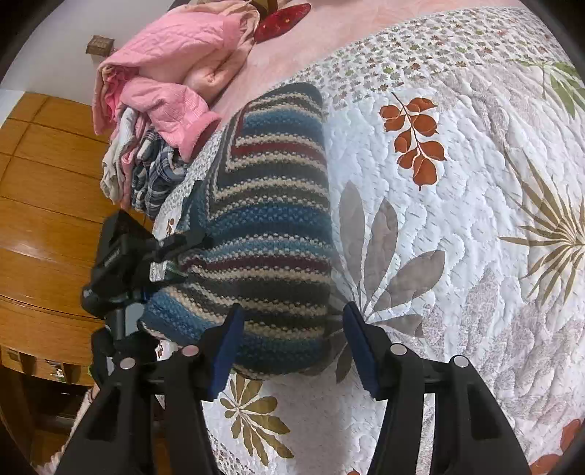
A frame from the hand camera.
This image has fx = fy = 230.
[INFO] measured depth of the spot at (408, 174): 15.5 centimetres
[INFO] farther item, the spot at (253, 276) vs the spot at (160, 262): the spot at (160, 262)
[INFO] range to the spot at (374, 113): 18.8 centimetres
